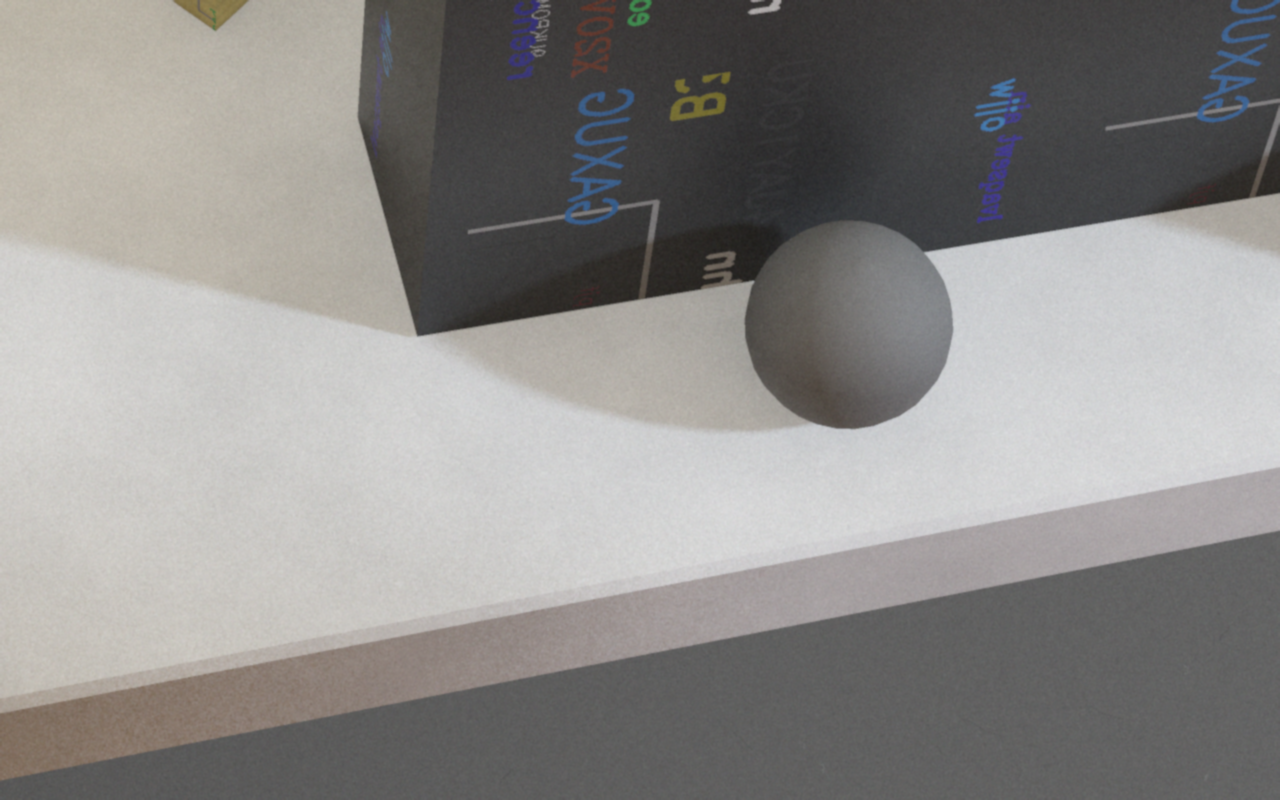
lens-to-ball seen at (848, 324) distance	92.7 cm
depth to point (413, 14)	90.4 cm
distance from camera to point (1263, 42)	94.7 cm
depth of point (316, 63)	99.4 cm
nearest to cam (point (826, 87)|point (1233, 743))	point (826, 87)
depth reading for point (225, 171)	97.8 cm
